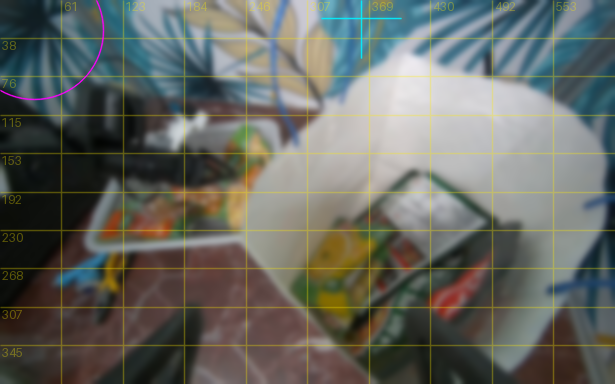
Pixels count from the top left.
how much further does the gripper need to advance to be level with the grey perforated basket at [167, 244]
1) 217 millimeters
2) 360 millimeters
1
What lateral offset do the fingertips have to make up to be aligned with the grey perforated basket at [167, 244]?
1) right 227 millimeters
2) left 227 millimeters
2
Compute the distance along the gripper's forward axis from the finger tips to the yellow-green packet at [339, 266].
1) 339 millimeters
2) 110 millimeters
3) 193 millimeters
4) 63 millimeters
3
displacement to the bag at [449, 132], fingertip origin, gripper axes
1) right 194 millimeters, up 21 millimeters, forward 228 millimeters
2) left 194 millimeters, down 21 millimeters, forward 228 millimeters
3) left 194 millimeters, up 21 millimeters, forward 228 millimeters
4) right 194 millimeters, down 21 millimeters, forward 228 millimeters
1
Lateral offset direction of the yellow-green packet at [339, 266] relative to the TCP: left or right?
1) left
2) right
2
